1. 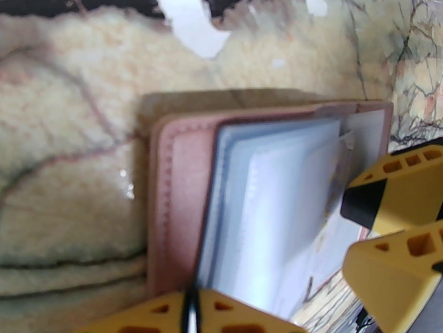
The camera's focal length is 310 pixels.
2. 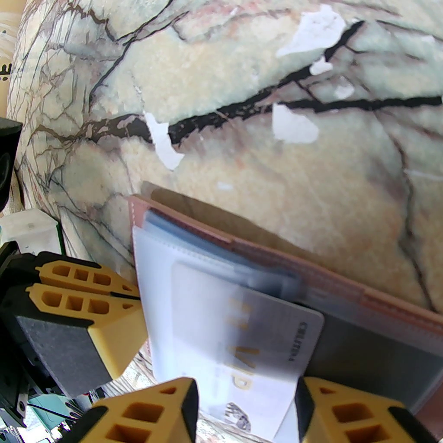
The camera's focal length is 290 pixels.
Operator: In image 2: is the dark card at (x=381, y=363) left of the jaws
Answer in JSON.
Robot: {"answer": false}
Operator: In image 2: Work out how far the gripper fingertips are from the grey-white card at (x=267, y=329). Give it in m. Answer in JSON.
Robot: {"answer_m": 0.015}
